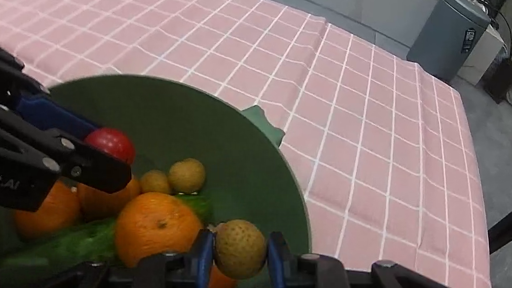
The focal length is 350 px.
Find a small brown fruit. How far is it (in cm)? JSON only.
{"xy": [240, 248], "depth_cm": 14.4}
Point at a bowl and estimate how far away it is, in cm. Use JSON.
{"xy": [246, 161], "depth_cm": 21.3}
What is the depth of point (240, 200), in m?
0.221
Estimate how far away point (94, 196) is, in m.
0.199
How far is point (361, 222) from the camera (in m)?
0.281
